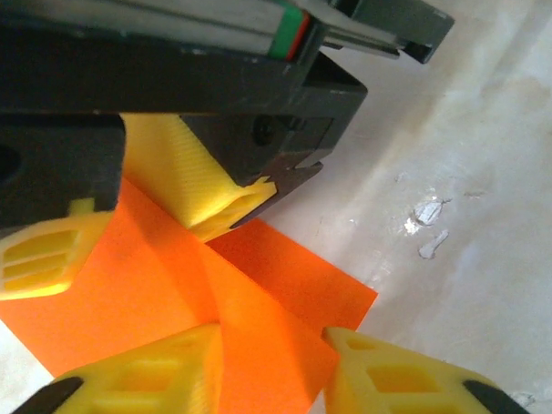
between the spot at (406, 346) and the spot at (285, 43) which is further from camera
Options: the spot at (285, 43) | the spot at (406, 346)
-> the spot at (406, 346)
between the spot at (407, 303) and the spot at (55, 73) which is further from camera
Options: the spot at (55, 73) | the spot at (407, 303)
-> the spot at (407, 303)
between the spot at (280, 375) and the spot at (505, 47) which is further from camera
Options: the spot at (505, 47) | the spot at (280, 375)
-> the spot at (505, 47)
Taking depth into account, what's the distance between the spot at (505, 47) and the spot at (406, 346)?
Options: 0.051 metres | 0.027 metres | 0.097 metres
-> 0.097 metres
